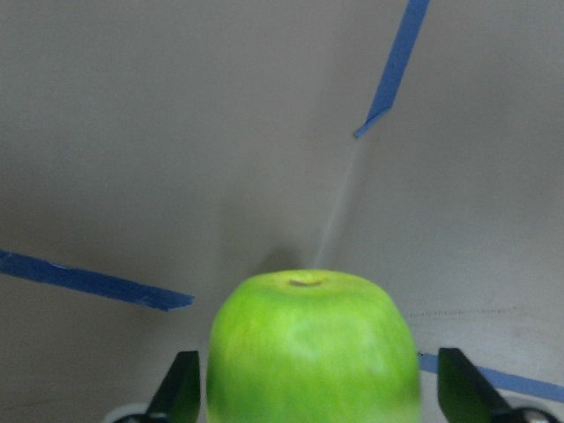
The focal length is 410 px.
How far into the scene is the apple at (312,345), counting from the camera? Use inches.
about 5.3 in

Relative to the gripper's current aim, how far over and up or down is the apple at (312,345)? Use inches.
left: 0.1 in and up: 0.6 in

